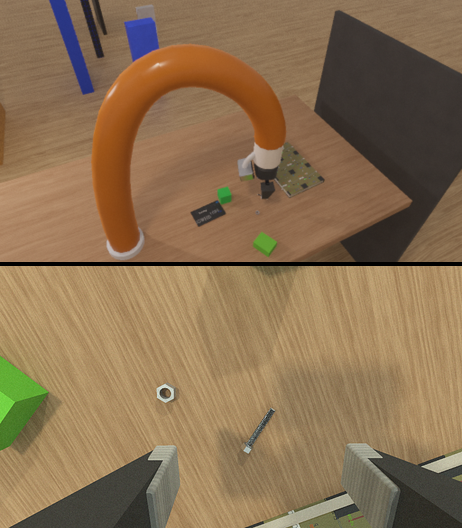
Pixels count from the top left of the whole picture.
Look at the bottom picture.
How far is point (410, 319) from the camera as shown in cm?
12.2

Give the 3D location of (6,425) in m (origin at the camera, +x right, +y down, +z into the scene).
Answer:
(-0.121, 0.015, 0.120)

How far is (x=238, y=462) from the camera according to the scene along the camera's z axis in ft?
0.472

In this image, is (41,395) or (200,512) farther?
(200,512)

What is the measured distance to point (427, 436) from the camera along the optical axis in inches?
5.50

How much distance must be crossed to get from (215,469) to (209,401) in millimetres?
46

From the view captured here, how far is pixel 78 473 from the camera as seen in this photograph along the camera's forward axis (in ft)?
0.478

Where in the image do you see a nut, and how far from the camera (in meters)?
(162,397), 0.130 meters

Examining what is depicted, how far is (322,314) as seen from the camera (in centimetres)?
12.2

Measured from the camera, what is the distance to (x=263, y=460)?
0.144 metres

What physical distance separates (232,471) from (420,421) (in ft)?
0.396

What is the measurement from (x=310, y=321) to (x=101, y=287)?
11.4 centimetres

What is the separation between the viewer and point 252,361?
12.8 cm

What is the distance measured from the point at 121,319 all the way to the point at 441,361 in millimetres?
183

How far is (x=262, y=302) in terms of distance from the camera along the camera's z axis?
0.394 feet

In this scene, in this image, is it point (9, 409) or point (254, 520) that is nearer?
point (9, 409)

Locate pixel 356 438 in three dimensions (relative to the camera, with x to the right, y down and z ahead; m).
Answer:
(0.079, 0.026, 0.140)

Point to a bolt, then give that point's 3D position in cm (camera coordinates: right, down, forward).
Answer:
[257, 432], at (1.6, 2.1, 13.4)
